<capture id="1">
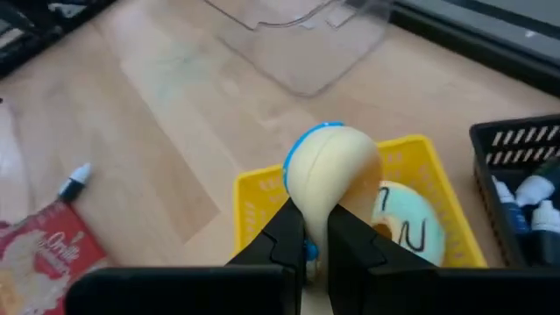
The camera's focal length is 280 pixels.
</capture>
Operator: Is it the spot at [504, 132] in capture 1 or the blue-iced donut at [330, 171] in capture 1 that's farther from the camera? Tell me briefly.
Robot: The spot at [504, 132] in capture 1, it's more distant.
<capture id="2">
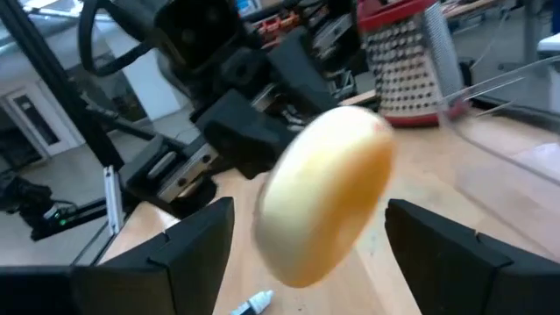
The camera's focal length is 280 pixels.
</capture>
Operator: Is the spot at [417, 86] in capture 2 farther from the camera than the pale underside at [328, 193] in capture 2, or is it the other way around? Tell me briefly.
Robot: The spot at [417, 86] in capture 2 is further away.
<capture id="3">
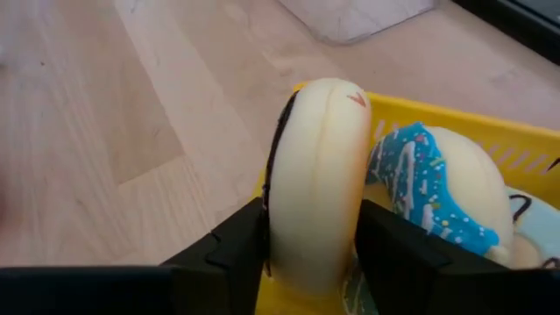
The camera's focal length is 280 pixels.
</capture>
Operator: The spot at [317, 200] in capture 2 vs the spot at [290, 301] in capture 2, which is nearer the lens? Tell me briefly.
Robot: The spot at [317, 200] in capture 2 is the nearer one.
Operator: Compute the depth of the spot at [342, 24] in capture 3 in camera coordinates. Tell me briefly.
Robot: 270 millimetres from the camera.
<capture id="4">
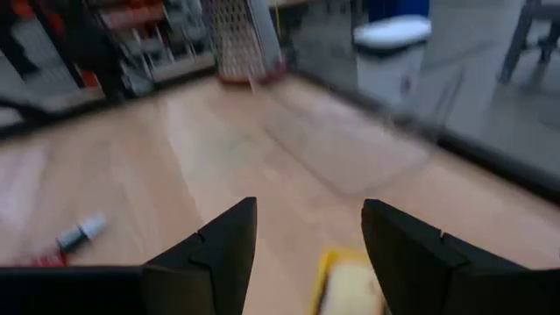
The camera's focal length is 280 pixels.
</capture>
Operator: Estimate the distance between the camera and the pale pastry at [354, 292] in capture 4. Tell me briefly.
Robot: Its depth is about 187 millimetres.
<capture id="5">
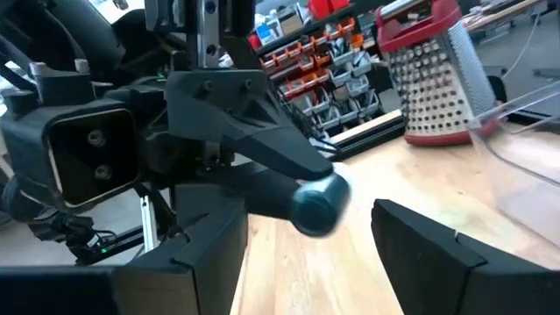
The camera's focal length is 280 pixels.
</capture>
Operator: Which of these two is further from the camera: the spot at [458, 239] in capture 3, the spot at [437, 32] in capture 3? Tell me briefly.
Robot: That would be the spot at [437, 32] in capture 3.
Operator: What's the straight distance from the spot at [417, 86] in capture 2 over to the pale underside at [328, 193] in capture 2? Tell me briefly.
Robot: Looks like 455 millimetres.
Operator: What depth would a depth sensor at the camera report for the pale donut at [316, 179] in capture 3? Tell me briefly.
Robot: 75 millimetres or so.
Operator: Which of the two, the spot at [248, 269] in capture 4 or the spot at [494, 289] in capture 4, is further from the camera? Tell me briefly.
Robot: It's the spot at [248, 269] in capture 4.
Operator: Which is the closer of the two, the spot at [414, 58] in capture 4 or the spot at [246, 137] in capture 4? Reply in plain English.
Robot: The spot at [246, 137] in capture 4, by the look of it.
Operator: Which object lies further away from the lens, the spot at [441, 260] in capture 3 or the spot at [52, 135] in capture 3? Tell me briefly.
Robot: The spot at [52, 135] in capture 3 lies farther out.
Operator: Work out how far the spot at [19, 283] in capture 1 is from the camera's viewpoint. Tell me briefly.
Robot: Maybe 274 millimetres.
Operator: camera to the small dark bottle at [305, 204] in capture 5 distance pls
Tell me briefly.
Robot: That's 103 millimetres.
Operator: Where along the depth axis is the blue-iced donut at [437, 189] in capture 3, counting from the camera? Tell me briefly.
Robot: That's 84 millimetres.
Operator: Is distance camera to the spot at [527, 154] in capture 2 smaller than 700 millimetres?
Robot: Yes
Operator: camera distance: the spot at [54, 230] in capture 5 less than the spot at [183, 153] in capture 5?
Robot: No
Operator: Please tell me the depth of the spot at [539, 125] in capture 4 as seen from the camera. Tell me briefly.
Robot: It's 1739 millimetres away.
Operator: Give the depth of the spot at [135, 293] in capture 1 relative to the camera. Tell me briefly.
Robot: Estimated at 36 millimetres.
